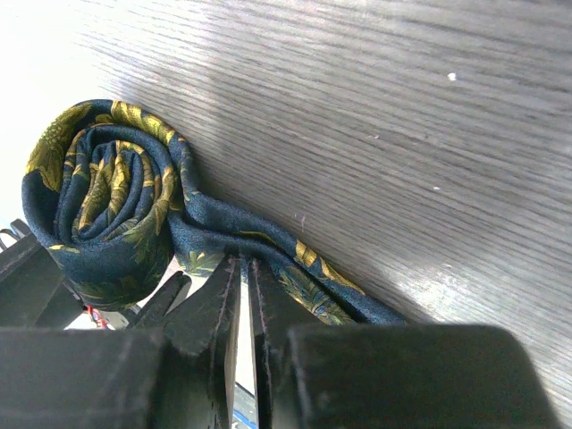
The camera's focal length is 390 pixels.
Q: How far does pixel (x=132, y=356) lie from the point of view of this shot? Use centimetres.
A: 3.3 cm
Q: How far into the scene is pixel (x=333, y=167), counting from the camera? Use centimetres.
A: 10.4 cm
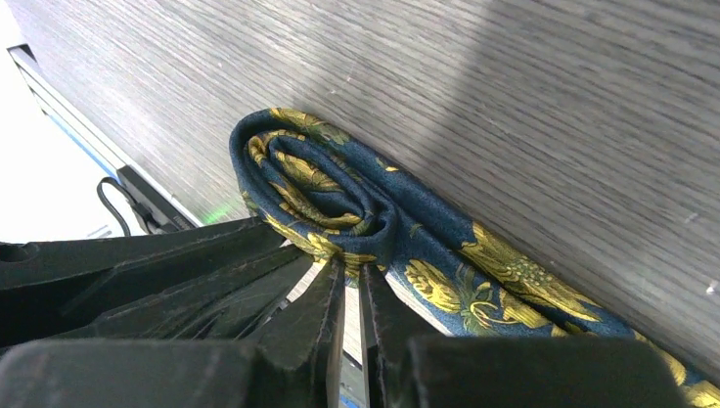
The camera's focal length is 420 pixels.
Q: How far does pixel (x=361, y=261) lie from the point of view of this shot? Use centimetres.
A: 13.1 cm
Q: How far into the scene is pixel (x=559, y=117), counting from the camera? Use centimetres.
A: 8.9 cm
